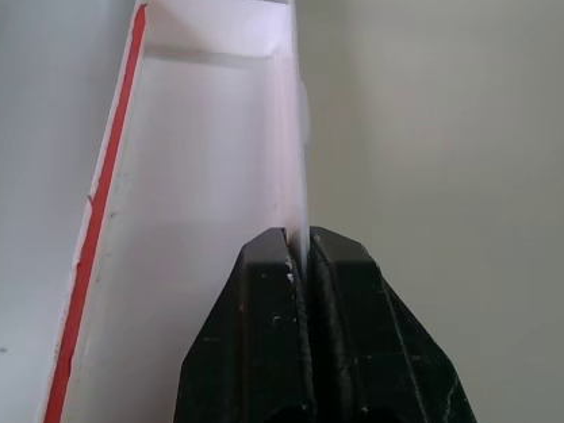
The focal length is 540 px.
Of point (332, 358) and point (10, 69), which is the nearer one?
point (332, 358)

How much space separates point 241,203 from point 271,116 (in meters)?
0.03

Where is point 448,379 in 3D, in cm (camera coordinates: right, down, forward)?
(2.0, 2.0, 6.5)

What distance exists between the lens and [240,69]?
0.474 ft

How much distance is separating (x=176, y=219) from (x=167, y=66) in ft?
0.15

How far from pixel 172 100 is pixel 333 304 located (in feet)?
0.26

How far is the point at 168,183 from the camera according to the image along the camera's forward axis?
0.390 ft

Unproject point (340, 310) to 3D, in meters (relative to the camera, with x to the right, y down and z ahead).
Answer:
(0.007, 0.013, 0.070)

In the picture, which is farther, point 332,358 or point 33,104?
point 33,104

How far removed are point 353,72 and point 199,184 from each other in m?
0.05

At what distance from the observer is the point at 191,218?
0.12 m

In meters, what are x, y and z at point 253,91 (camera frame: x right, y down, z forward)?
(-0.008, -0.032, 0.141)

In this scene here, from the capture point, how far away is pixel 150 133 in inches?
4.92

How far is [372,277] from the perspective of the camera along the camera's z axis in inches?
3.06

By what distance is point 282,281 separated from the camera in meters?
0.07

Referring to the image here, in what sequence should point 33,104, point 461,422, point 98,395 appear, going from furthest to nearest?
point 33,104 → point 98,395 → point 461,422

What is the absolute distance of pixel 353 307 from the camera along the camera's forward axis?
0.07 m

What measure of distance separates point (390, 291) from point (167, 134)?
0.07 meters

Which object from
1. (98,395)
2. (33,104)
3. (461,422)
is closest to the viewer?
(461,422)

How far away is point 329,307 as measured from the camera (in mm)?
72

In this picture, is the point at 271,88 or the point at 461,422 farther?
the point at 271,88

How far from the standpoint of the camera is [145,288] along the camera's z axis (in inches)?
4.02
